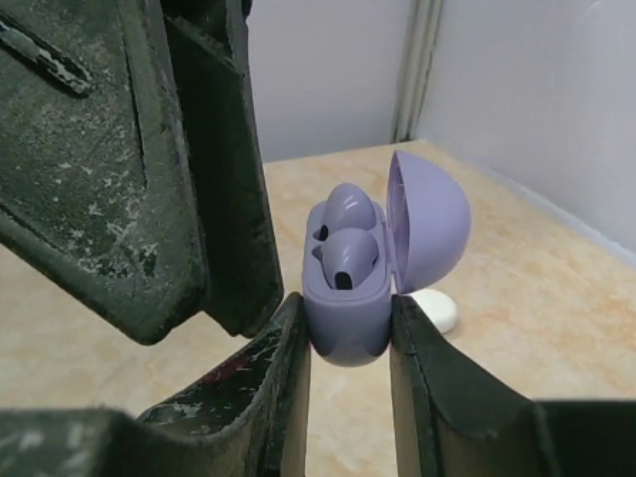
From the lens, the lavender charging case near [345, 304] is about 12 centimeters away.
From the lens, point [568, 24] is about 63 centimeters away.
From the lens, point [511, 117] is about 74 centimeters away.
